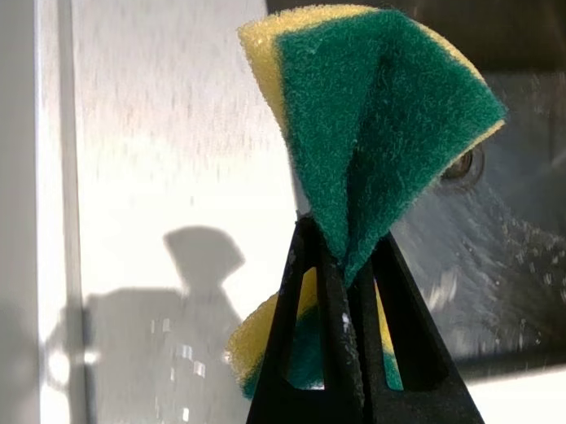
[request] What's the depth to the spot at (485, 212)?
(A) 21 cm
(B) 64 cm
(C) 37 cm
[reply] B
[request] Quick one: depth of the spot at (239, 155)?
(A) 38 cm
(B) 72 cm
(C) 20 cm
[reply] A
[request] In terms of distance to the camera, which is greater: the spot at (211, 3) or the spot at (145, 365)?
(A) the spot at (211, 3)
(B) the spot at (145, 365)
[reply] A
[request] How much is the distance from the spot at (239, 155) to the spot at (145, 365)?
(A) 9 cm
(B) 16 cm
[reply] B
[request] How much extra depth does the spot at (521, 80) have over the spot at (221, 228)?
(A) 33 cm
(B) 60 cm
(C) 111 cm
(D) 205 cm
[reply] A
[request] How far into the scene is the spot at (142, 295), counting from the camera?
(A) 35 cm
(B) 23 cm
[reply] A
